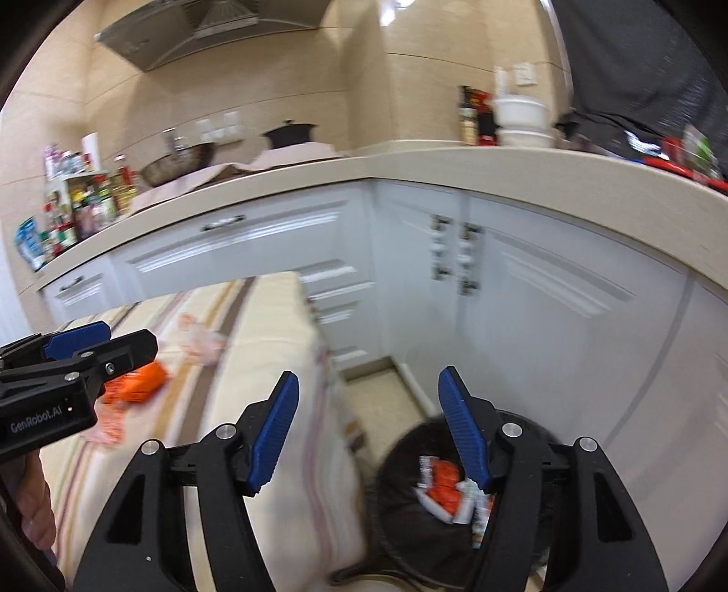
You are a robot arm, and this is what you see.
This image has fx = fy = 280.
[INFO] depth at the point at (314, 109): 39.8in
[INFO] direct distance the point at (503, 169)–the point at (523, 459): 11.8in
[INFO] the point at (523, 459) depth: 2.4in
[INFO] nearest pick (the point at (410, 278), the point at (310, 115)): the point at (410, 278)
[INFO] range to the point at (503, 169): 10.2in
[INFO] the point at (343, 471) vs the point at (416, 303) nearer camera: the point at (343, 471)
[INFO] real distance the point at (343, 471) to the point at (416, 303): 18.2in
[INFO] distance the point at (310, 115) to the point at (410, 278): 36.8in
